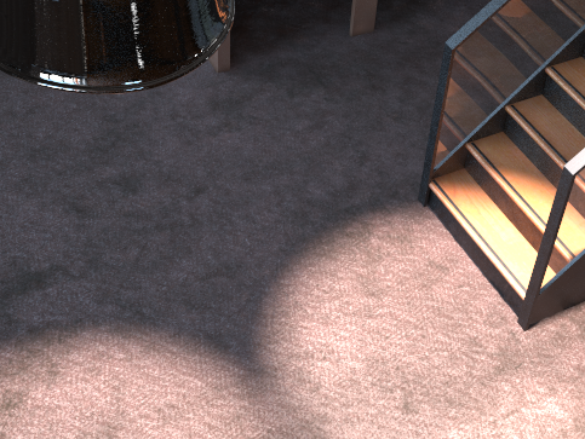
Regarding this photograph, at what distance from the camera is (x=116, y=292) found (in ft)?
20.9

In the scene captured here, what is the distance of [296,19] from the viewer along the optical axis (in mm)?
8325

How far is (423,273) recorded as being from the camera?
6568 millimetres

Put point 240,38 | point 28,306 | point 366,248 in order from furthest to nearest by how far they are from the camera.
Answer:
point 240,38 > point 366,248 > point 28,306

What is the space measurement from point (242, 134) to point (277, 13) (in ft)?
4.76

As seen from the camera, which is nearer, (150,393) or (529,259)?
(150,393)

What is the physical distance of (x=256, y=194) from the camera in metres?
6.99

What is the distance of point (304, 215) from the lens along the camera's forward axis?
6.86 metres

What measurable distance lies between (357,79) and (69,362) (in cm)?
309

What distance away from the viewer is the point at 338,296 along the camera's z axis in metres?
6.42

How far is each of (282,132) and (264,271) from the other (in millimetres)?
1282

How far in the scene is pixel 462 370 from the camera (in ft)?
19.9

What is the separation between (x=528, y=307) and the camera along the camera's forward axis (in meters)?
6.16

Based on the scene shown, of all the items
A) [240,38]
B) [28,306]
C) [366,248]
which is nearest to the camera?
[28,306]

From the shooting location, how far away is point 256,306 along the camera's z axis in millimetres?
6339

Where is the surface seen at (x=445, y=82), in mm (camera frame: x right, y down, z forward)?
(894, -802, 6233)

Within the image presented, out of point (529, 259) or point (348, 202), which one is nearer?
point (529, 259)

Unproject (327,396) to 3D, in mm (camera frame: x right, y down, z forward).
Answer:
(195, 968, 5918)

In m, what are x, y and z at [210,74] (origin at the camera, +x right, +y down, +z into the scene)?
(-0.60, -1.06, 7.82)

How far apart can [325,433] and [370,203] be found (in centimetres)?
177

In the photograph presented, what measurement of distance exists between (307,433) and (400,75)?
3.17 metres

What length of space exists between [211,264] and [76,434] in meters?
1.36

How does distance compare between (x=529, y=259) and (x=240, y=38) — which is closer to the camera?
(x=529, y=259)
